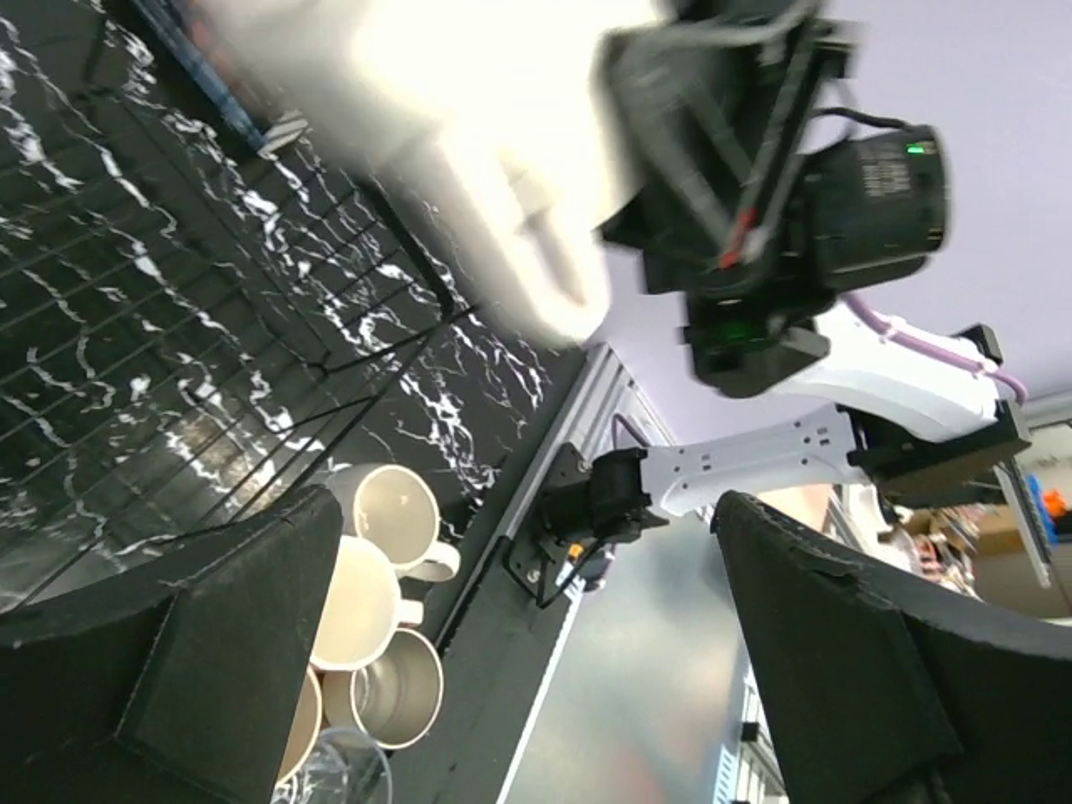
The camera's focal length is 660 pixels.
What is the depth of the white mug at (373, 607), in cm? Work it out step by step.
Real span: about 7.0 cm
Edges: (358, 669), (386, 559)
Span in pixels = sqrt((386 - 358)^2 + (669 - 559)^2) = 114 px
Depth = focal length * real span / span in pixels = 660 * 7.0 / 114 = 40.5 cm
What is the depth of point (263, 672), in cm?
10.7
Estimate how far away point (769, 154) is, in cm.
21.9
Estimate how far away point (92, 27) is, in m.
0.513
